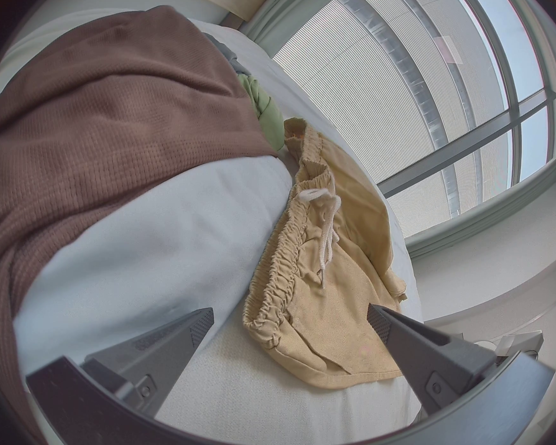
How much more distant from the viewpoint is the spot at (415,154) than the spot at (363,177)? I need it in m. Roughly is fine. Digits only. 0.84
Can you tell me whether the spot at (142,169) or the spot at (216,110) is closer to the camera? spot at (142,169)
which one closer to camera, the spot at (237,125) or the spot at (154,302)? spot at (154,302)
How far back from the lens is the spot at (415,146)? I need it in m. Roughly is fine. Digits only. 1.02
